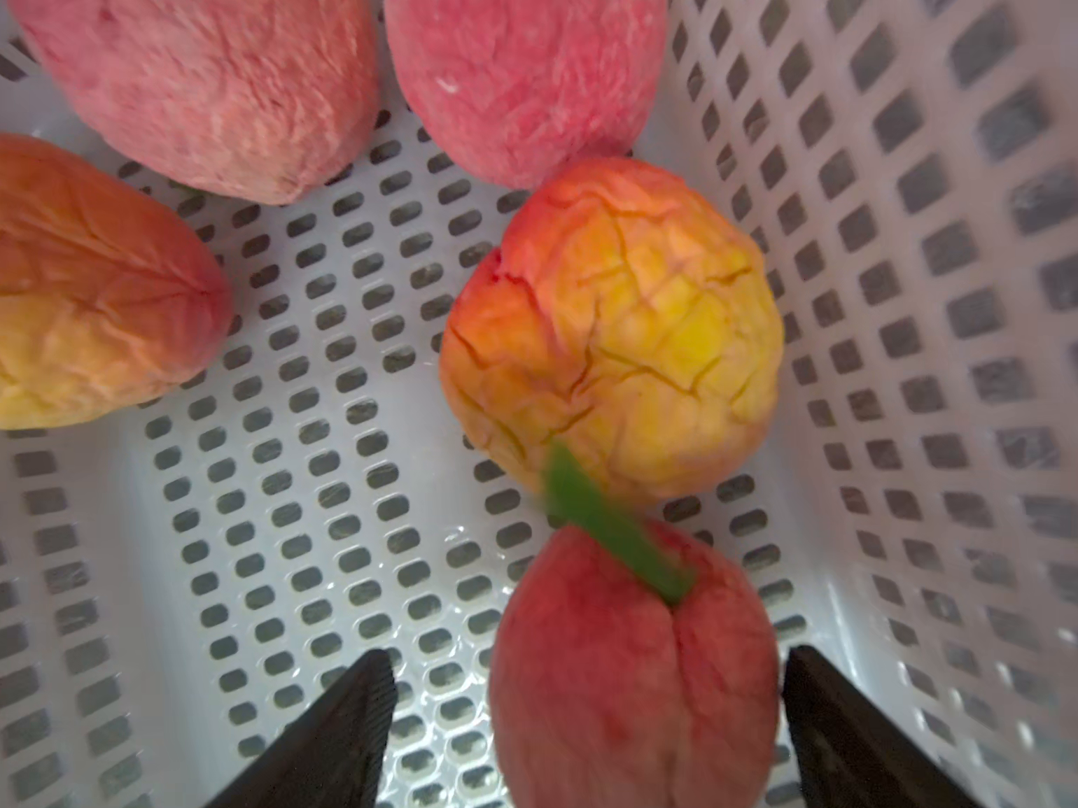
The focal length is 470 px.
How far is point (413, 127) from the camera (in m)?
0.143
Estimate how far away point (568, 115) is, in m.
0.101
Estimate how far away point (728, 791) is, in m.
0.077
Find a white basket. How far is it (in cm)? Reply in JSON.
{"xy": [1009, 364], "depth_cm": 7.1}
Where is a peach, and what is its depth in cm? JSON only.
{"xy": [634, 683], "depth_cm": 7.7}
